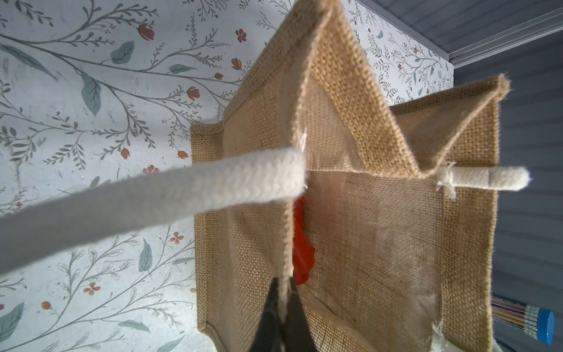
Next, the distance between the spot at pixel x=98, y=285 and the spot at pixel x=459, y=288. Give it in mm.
332 mm
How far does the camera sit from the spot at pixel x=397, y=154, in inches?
4 in
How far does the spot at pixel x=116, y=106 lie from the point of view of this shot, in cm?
21 cm
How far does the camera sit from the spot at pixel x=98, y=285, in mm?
210 mm
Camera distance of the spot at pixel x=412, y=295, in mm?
165 mm
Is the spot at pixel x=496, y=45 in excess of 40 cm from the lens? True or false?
true
